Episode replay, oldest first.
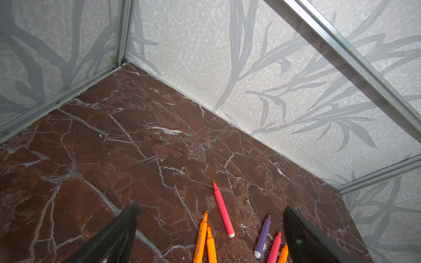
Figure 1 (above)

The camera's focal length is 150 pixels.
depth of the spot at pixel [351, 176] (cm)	75.3
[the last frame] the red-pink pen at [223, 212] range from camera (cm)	34.9
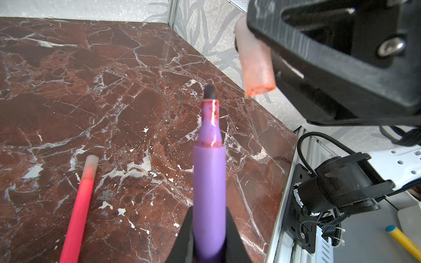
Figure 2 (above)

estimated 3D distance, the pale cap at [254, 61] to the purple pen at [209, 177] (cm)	5.6
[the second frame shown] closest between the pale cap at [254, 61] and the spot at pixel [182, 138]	pale cap at [254, 61]
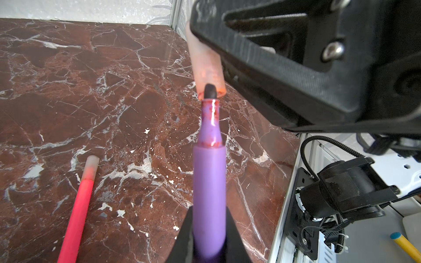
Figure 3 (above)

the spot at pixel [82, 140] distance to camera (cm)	24.3
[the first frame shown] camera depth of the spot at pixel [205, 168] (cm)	41.1
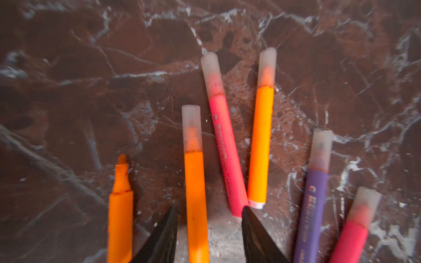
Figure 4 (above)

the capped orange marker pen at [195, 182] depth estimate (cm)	11.2
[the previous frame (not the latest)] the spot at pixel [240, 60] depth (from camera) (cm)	6.6
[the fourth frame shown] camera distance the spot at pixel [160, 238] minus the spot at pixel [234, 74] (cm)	-7.5
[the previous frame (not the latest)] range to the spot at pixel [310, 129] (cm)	8.9
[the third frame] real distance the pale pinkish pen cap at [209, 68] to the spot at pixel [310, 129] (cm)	6.9
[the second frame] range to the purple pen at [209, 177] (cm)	6.0
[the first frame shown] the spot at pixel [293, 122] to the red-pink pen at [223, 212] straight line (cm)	46.3
